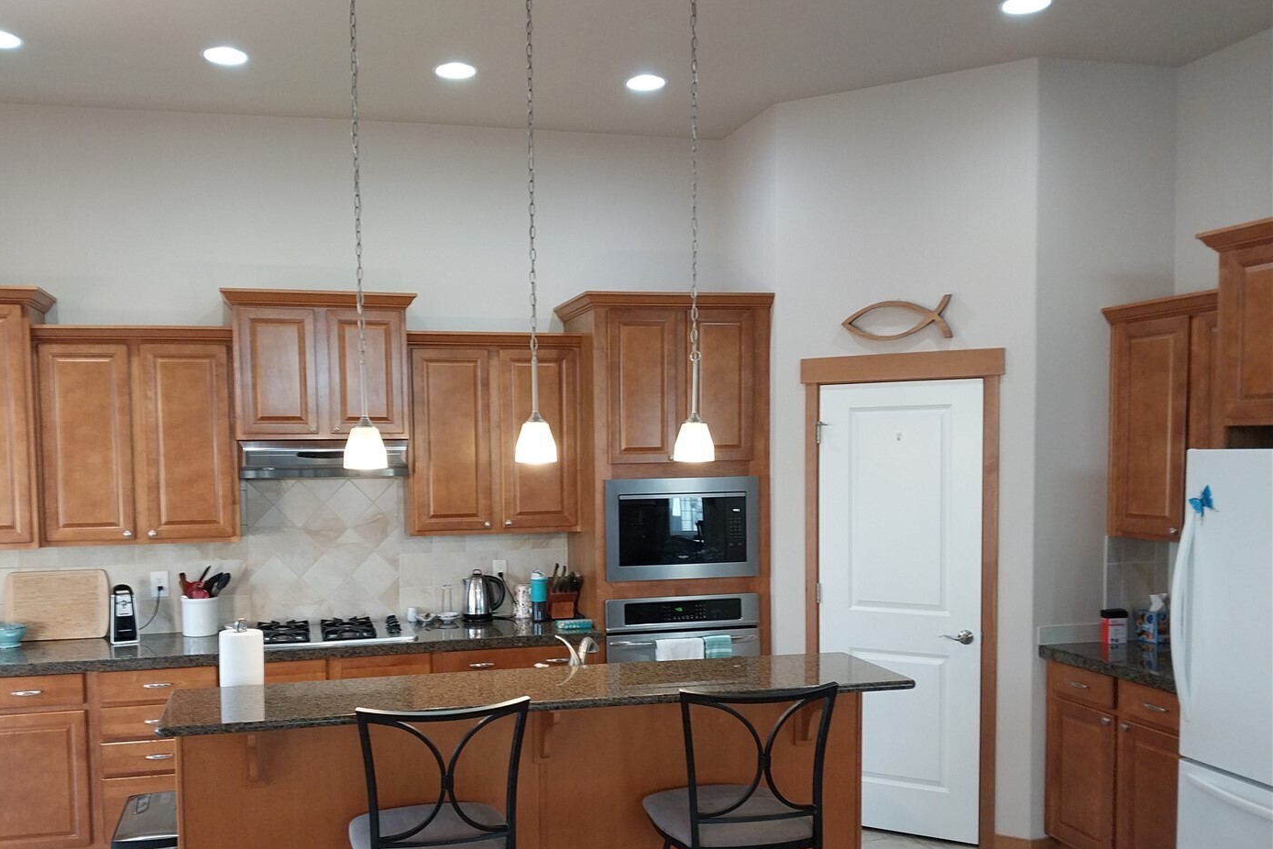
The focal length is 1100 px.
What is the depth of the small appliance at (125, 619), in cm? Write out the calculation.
Endpoints: (124, 584), (124, 646)
Real span ≈ 27.9 cm
Apparent span = 646 − 584 = 62 px
Distance = focal length × real span ÷ apparent span = 1100 × 27.9 ÷ 62 = 495.0 cm
